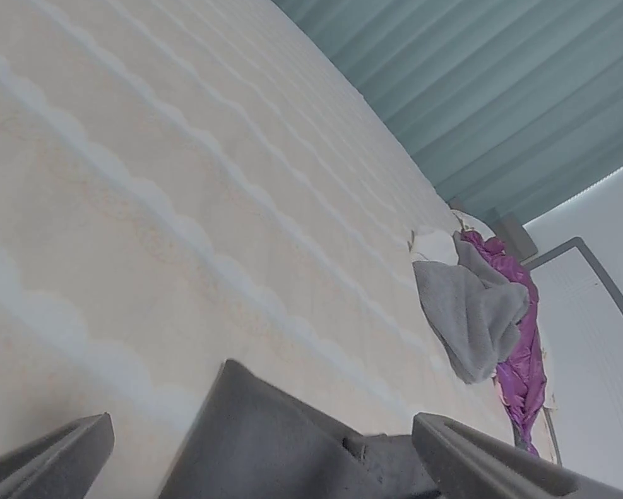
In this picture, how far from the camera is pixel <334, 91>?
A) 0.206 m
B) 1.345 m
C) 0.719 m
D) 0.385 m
C)
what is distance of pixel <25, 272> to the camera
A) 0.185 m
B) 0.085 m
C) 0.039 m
B)
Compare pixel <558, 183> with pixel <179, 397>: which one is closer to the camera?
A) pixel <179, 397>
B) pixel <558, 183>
A)
